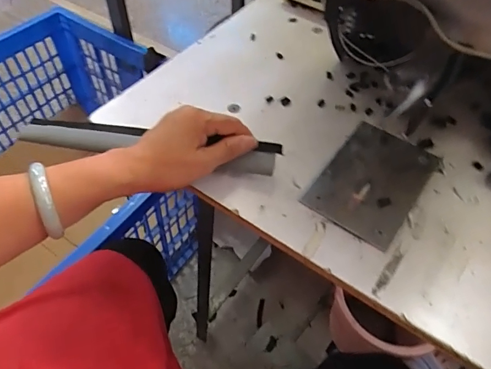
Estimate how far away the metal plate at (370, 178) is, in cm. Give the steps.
Endpoints: (400, 138), (342, 228)
Actual span ~ 11.1 cm
Span in pixels = sqrt((400 - 342)**2 + (228 - 138)**2) = 107 px
Focal length ~ 410 px
Distance from the camera = focal length * actual span / span in pixels = 410 * 11.1 / 107 = 42.5 cm
